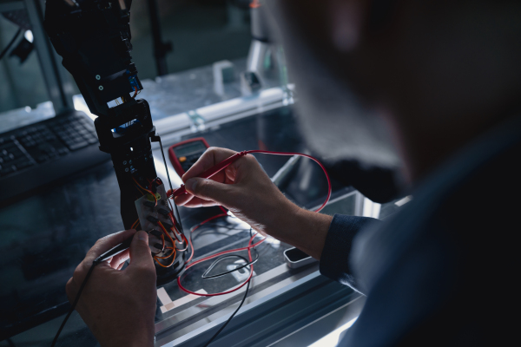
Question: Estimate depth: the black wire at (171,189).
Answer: Depth: 65.9 cm.

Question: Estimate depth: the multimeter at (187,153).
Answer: Depth: 83.8 cm.

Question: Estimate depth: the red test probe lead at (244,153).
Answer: Depth: 68.1 cm.

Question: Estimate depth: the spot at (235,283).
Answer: Depth: 66.3 cm.

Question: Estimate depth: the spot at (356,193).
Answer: Depth: 81.0 cm.

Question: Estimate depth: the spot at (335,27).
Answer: Depth: 60.7 cm.

